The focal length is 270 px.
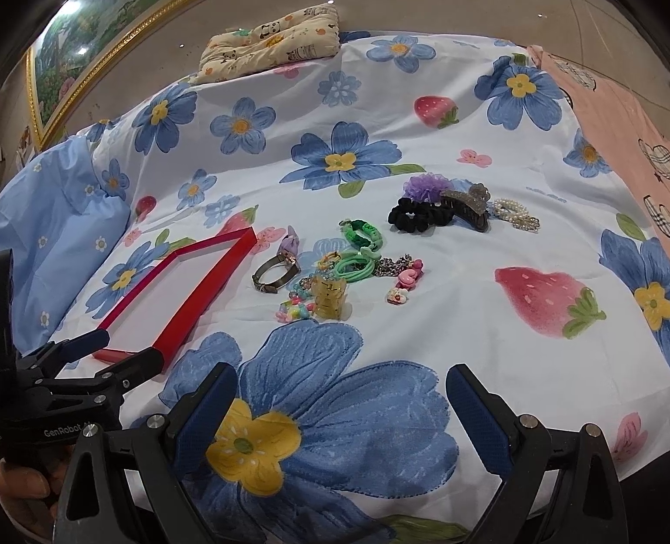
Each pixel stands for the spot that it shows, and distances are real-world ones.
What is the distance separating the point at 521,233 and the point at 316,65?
63.3cm

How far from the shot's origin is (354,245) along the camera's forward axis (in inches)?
13.78

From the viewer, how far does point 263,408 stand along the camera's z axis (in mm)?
170

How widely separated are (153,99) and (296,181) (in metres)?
0.642

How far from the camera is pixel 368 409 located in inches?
6.59

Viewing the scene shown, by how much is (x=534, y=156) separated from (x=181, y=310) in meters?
0.712

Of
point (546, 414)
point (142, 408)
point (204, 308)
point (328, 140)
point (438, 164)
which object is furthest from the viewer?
point (328, 140)

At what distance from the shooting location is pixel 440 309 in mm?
217

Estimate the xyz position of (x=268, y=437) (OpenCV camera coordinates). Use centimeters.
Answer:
(-4.9, 11.8, 16.2)

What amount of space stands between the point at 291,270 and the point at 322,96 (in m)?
0.537

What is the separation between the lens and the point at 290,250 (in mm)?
363

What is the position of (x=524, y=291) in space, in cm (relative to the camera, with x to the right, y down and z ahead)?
(17.3, 1.5, 20.1)

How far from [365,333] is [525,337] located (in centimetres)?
13.7

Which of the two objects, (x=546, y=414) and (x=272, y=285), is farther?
(x=272, y=285)

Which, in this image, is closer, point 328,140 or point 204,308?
point 204,308

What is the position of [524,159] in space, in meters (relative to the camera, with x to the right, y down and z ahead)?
(0.422, -0.263, 0.452)

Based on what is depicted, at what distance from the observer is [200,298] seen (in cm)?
30.6

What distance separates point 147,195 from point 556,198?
1.128 m

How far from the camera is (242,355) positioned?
229mm

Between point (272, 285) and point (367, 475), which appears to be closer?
point (367, 475)

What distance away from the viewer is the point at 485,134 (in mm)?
513

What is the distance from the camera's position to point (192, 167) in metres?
0.680

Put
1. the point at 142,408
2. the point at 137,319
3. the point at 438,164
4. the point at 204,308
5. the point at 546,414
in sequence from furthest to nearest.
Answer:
the point at 438,164 > the point at 137,319 > the point at 204,308 > the point at 142,408 > the point at 546,414
